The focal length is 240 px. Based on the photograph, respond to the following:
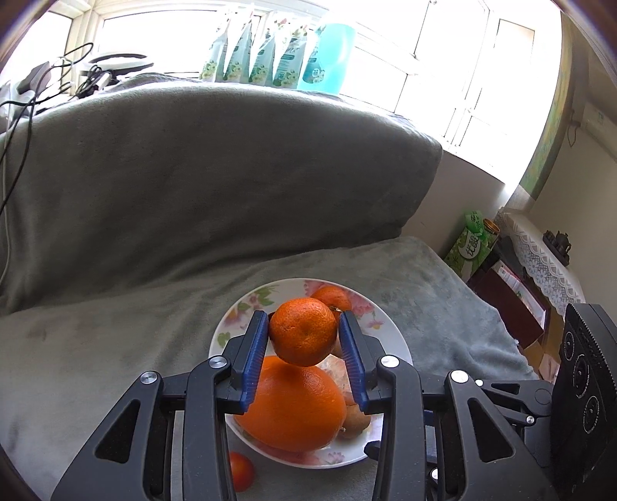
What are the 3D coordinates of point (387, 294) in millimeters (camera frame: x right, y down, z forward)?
(110, 50, 296)

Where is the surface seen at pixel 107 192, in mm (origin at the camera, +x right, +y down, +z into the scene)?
(-178, -57, 154)

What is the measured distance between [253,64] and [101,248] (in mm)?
529

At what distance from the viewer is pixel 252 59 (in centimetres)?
42.4

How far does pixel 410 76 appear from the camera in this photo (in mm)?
975

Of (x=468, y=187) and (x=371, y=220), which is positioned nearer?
(x=371, y=220)

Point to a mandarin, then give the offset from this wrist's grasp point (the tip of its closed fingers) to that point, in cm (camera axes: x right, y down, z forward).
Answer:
[303,335], offset (0.0, 0.2, -2.5)

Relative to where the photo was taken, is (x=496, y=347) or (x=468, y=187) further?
(x=468, y=187)

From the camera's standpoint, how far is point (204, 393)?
0.061 m

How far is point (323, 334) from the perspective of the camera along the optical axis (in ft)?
0.353

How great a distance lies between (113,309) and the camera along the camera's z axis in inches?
7.08

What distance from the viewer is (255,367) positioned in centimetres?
8.3

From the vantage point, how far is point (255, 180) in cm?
23.2

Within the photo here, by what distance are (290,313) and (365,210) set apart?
0.272m

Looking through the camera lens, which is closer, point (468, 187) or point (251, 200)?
point (251, 200)

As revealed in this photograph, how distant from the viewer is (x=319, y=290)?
21.6 cm

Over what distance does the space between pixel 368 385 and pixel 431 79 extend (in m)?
1.678

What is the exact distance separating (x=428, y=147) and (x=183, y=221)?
1.192 feet
